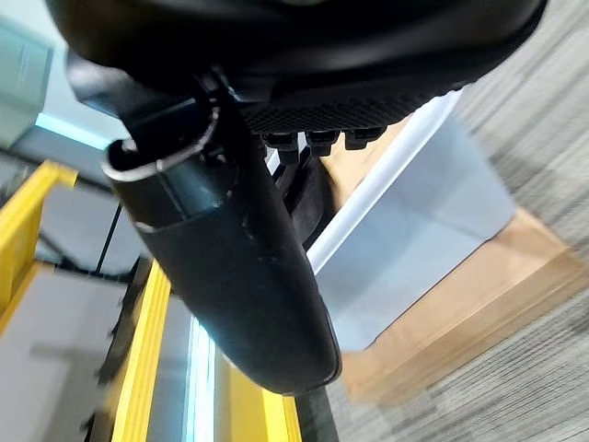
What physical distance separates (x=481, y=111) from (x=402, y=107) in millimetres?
963

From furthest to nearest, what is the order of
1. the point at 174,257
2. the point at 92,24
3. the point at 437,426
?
the point at 437,426
the point at 174,257
the point at 92,24

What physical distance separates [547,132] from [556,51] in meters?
0.237

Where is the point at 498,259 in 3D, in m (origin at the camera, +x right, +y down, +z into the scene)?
(0.346, 0.051, 0.469)

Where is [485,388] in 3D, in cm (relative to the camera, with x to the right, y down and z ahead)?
(39.3, 32.6, 56.4)

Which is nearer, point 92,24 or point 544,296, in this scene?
point 92,24

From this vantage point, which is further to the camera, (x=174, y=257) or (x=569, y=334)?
(x=569, y=334)

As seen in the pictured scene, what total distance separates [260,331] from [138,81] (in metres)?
0.063

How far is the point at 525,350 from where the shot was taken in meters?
0.530

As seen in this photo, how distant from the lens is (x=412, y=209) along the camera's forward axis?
1.238ft

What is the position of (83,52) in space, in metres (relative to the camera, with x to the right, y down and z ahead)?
(-0.036, -0.030, 0.047)

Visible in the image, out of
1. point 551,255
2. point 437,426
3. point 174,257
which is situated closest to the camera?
point 174,257

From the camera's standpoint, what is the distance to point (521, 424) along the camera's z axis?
1.637ft

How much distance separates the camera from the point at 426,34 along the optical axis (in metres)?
0.047

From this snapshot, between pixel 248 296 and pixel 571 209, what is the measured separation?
29.26 inches

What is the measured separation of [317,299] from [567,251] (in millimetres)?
542

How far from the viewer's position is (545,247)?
1.423ft

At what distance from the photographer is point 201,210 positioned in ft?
0.189

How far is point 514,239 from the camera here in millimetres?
461

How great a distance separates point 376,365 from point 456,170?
0.421 m

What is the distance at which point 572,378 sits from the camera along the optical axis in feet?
1.525

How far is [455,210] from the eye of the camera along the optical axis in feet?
1.333

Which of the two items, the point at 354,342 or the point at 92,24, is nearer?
the point at 92,24
